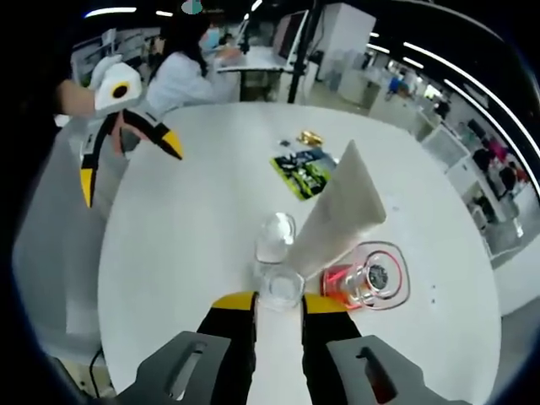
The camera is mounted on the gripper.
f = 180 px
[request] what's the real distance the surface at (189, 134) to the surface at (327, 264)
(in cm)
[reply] 43.2 cm
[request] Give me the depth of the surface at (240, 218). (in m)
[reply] 0.269 m
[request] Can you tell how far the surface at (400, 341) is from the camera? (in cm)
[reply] 18.4 cm
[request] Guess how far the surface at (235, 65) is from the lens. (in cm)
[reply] 45.6 cm
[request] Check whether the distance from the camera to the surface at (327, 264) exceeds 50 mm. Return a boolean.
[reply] True
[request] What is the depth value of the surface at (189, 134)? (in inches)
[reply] 14.8 in
